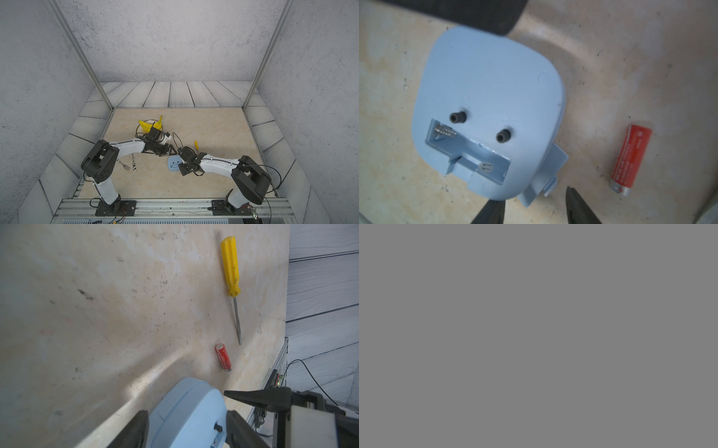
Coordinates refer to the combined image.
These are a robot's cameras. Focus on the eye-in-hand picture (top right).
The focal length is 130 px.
Robot self-check: advance 0.8 inches in gripper direction; still short of the alarm at (485, 87)? Yes or no?
no
State whether the battery at (631, 160) appears left or right of the gripper.
right
Tell me the sideways offset of the alarm at (485, 87) relative to the end effector. (in inches) No need to be exact. Positive means right.
-1
In the wrist-mounted camera's frame, is an up or a down shift needed to point at the battery at (631, 160)?
up
Q: Based on the wrist camera image, which vertical direction must the end effector shift to point directly at the alarm at (485, 87)?
up
